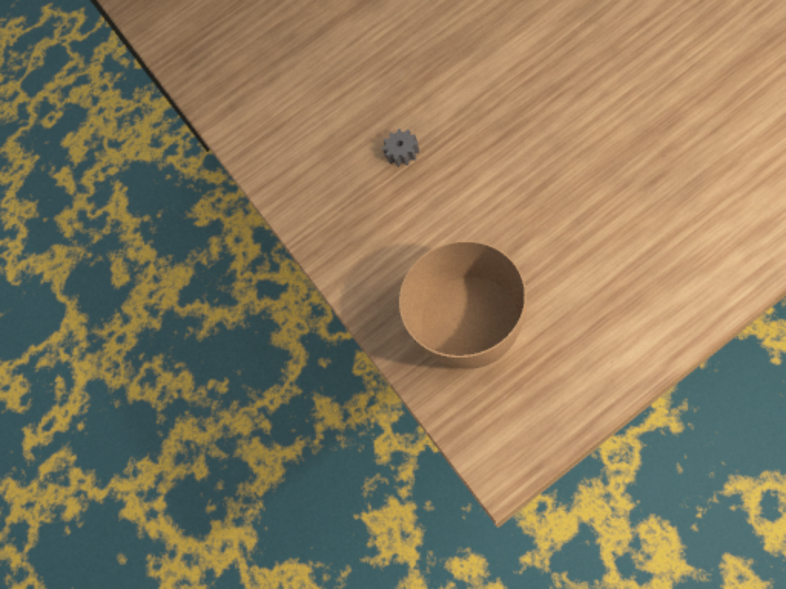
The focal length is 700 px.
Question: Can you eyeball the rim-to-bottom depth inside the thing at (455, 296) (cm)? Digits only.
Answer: 5.5

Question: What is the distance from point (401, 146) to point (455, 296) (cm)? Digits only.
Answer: 17.9

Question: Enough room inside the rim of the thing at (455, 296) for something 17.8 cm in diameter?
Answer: no

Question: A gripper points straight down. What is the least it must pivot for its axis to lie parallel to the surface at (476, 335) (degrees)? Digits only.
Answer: 90

